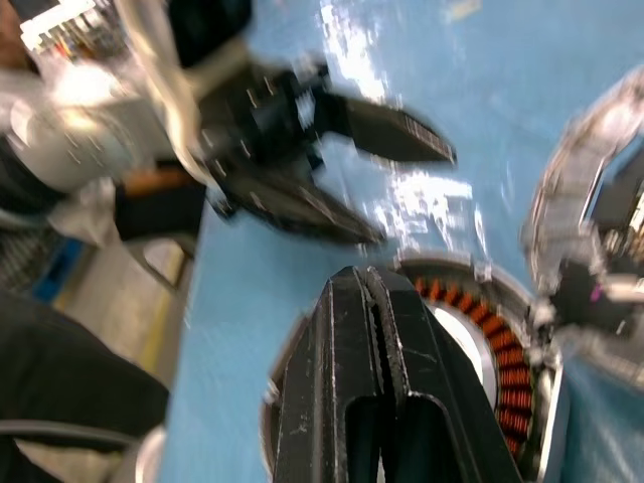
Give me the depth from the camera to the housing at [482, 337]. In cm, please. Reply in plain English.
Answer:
Roughly 12.6 centimeters.
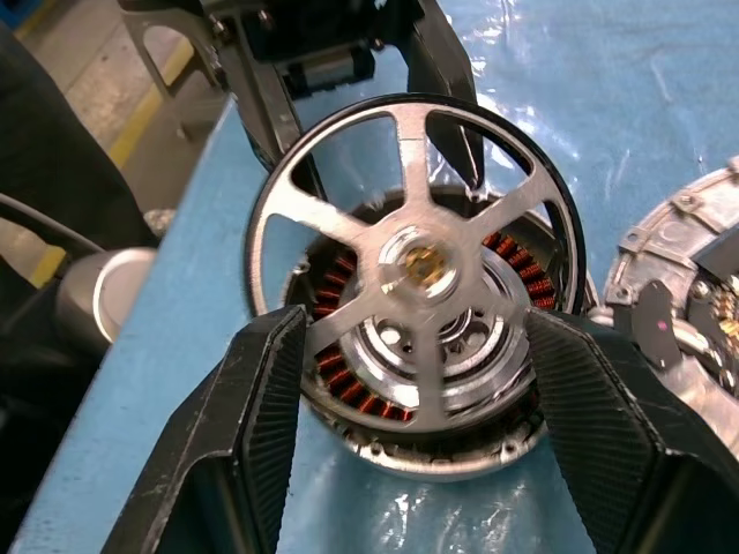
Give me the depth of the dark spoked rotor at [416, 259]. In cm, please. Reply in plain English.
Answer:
Roughly 10.8 centimeters.
